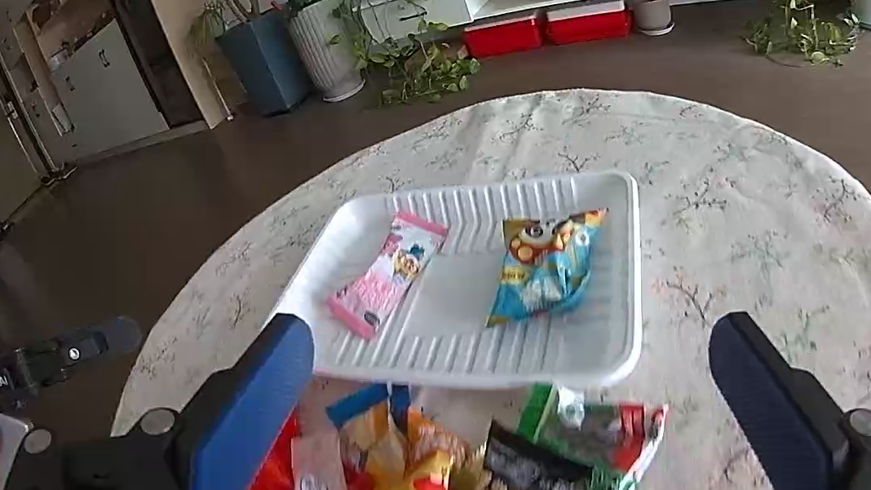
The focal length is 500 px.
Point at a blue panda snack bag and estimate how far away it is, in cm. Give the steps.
Pixel: (546, 267)
Opposite edges: (503, 261), (588, 274)
Apparent size = √((588 − 503)² + (274 − 261)²) = 86 px
Physical size ≈ 5.7 cm
Distance from the camera = focal length × physical size / apparent size = 500 × 5.7 / 86 = 33.1 cm
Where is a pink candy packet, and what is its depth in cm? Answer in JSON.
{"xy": [390, 273], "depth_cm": 37.7}
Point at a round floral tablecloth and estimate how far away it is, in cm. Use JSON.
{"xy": [792, 253], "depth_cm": 30.4}
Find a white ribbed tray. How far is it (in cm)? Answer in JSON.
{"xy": [593, 348], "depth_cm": 29.0}
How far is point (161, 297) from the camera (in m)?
1.435
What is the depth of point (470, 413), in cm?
27.8
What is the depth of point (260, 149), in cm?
221.0
